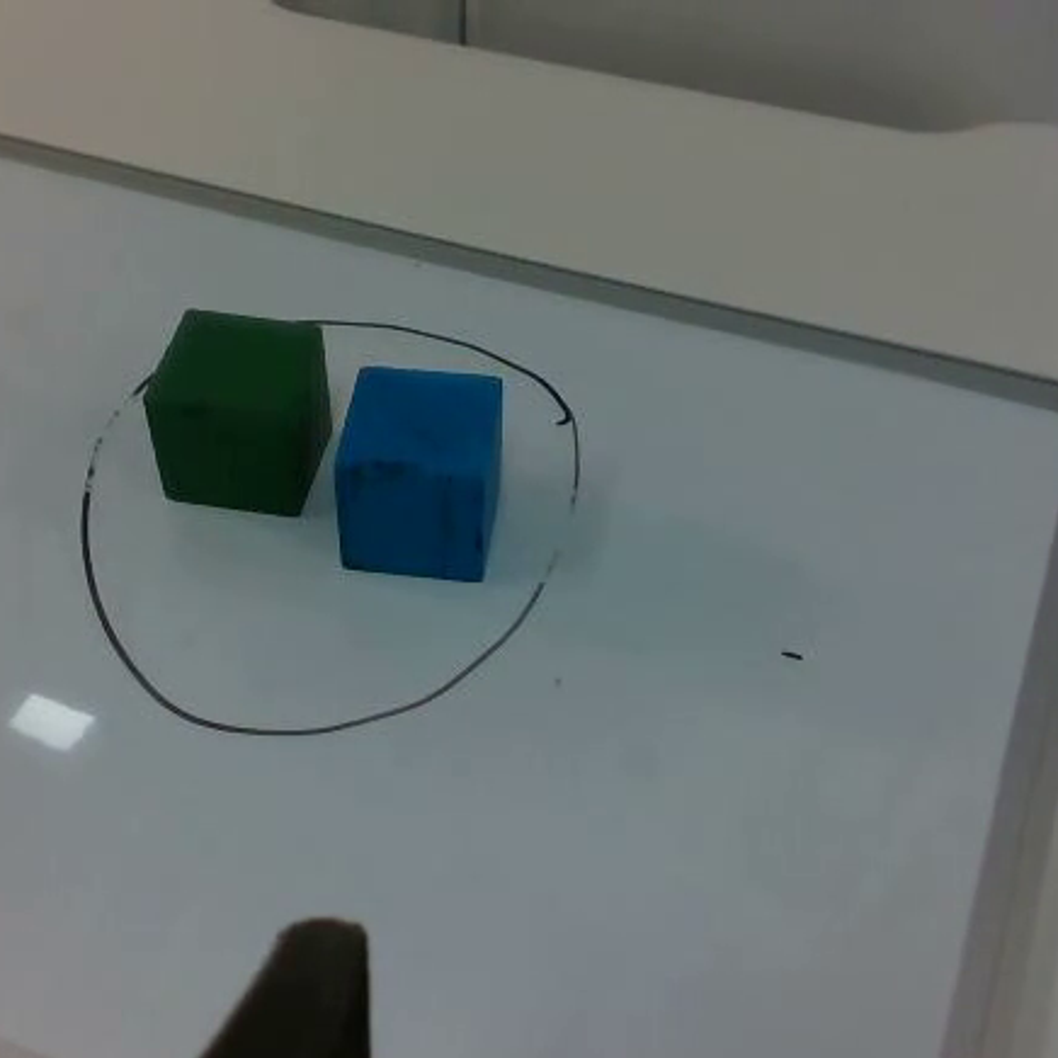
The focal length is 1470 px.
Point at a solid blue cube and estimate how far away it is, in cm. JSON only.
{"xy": [418, 459], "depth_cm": 46.7}
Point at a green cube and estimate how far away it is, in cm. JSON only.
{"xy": [241, 387], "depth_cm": 49.5}
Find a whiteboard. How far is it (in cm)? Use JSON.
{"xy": [670, 872], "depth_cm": 42.7}
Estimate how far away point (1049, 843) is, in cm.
43.4
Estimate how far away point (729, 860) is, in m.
0.430
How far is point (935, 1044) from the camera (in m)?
0.392
